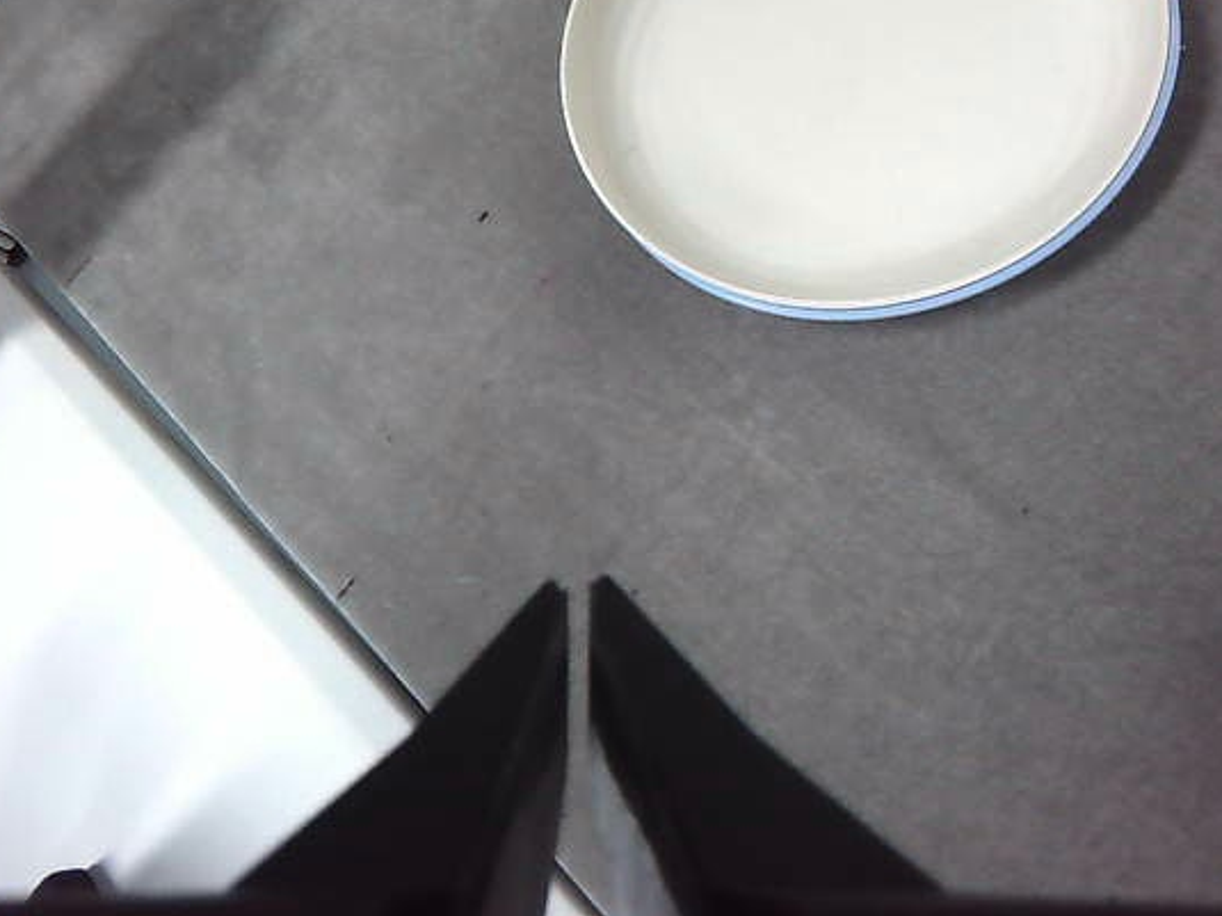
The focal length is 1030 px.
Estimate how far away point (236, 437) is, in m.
0.428
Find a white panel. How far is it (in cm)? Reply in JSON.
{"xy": [76, 668], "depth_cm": 41.7}
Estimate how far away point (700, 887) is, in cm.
6.7
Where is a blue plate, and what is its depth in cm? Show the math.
Location: (1166, 39)
Edges: (560, 71), (1177, 71)
Apparent span = 1177 − 560 = 617 px
Physical span ≈ 20.6 cm
Depth = focal length × physical span ÷ apparent span = 1030 × 20.6 ÷ 617 = 34.4 cm
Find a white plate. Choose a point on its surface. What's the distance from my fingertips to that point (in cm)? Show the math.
Where the fingertips would meet: pixel (581, 614), depth ≈ 12.3 cm
White plate: pixel (871, 51), depth ≈ 37.8 cm
Ahead = object depth − fingertip depth = 37.8 − 12.3 = 25.5 cm
Right of the fingertips ≈ 10.8 cm
Down from the fingertips ≈ -14.5 cm
Distance = √(ahead² + right² + down²) = √(25.5² + 10.8² + (-14.5)²) = 31.3 cm
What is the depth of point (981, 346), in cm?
33.8
